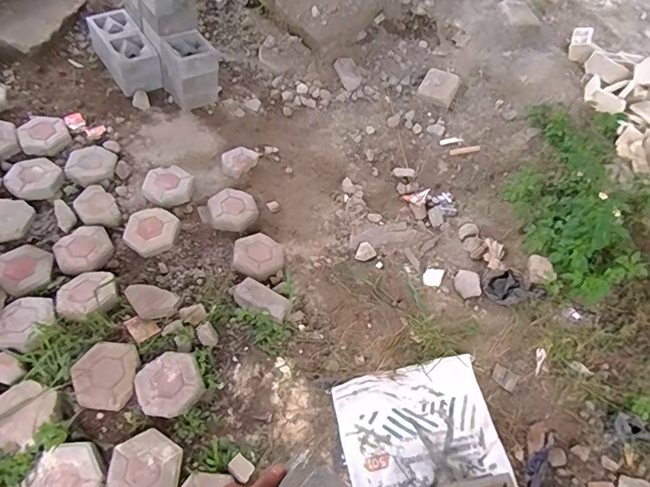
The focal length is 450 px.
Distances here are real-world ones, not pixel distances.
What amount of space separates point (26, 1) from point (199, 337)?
1.929 m

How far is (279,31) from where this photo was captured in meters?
2.399

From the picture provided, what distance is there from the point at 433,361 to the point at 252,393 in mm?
642

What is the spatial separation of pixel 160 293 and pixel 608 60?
2.394 meters

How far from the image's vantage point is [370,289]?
176.5 cm

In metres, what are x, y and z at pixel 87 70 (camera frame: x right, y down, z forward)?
(-1.140, -0.829, 2.135)

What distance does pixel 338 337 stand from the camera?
1.623 meters

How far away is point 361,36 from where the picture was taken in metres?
2.494

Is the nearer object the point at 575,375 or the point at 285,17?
the point at 575,375

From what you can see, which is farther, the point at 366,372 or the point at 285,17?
the point at 285,17

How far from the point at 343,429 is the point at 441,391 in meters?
0.371

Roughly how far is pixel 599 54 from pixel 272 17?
172.4 cm

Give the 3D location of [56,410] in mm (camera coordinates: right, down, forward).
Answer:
(-785, 489, 1309)

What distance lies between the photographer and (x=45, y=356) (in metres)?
1.368

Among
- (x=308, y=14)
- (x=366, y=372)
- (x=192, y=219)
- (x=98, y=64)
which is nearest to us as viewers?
(x=366, y=372)

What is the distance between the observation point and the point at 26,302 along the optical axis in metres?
1.482

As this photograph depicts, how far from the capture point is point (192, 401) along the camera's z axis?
54.61 inches

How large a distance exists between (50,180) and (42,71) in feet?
2.001

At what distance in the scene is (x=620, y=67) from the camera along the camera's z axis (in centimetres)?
224.2

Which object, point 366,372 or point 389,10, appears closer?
point 366,372

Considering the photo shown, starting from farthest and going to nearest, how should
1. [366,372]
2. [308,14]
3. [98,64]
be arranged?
1. [308,14]
2. [98,64]
3. [366,372]

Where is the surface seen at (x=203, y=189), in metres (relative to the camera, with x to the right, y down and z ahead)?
(-0.529, -0.233, 1.944)

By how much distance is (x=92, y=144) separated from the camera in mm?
1925
